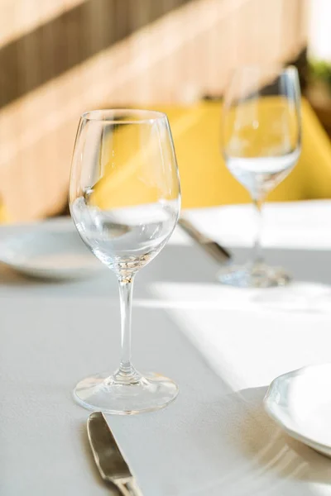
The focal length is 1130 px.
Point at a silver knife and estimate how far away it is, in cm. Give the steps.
Location: (205, 242)
Edge pixels: (179, 219), (228, 260)
Size in the image = √((228 − 179)² + (260 − 219)²) = 64 px
Actual size ≈ 7.2 cm
Distance from the camera = focal length × actual size / size in the image = 1130 × 7.2 / 64 = 127.1 cm
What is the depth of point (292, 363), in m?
0.929
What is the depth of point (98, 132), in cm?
82.8
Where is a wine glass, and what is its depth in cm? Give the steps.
Location: (124, 231)
Edge pixels: (124, 110), (127, 412)
Size in the image = √((127 − 124)² + (412 − 110)²) = 302 px
Actual size ≈ 22.6 cm
Distance from the camera = focal length × actual size / size in the image = 1130 × 22.6 / 302 = 84.6 cm
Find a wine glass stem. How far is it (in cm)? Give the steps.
Location: (126, 327)
Edge pixels: (126, 277), (127, 379)
Size in the image = √((127 − 126)² + (379 − 277)²) = 102 px
Actual size ≈ 7.9 cm
Distance from the camera = focal length × actual size / size in the image = 1130 × 7.9 / 102 = 87.5 cm
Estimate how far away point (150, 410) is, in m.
0.837
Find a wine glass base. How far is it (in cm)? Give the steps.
Location: (125, 393)
Edge pixels: (74, 395), (177, 393)
Size in the image = √((177 − 74)² + (395 − 393)²) = 103 px
Actual size ≈ 7.9 cm
Distance from the camera = focal length × actual size / size in the image = 1130 × 7.9 / 103 = 86.7 cm
